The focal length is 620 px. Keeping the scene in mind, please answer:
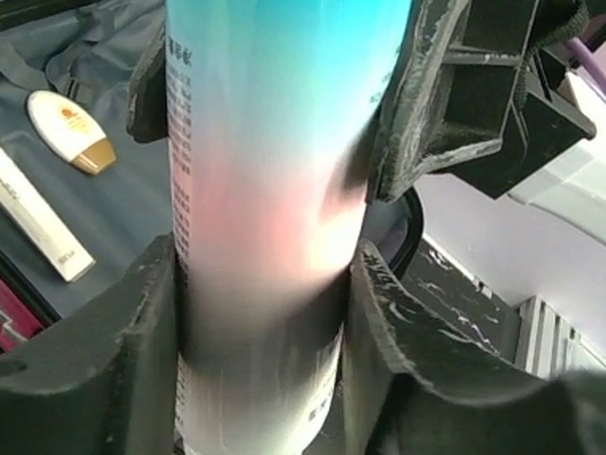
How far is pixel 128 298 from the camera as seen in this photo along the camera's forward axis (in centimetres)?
10.2

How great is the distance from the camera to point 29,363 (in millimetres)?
75

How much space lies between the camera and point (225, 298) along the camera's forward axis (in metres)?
0.122

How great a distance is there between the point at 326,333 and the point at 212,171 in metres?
0.048

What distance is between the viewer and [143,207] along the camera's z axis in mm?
601

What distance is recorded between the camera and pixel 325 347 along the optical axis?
0.139 meters

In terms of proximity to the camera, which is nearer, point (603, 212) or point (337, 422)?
point (603, 212)

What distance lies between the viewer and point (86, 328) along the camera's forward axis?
0.089 m

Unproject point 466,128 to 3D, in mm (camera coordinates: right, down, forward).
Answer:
(44, -27, 168)

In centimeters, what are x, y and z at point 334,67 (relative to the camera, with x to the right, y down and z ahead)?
(0.5, -2.5, 9.5)

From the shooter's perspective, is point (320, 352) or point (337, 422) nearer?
point (320, 352)

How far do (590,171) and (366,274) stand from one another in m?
0.226

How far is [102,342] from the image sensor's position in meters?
0.084

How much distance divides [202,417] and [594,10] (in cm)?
22.2

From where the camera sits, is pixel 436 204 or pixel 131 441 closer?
pixel 131 441

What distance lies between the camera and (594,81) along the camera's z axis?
318 mm

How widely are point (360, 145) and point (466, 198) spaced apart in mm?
814

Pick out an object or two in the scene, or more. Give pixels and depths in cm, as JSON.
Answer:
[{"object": "tall teal-to-pink plastic bottle", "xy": [274, 104], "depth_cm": 9.7}]
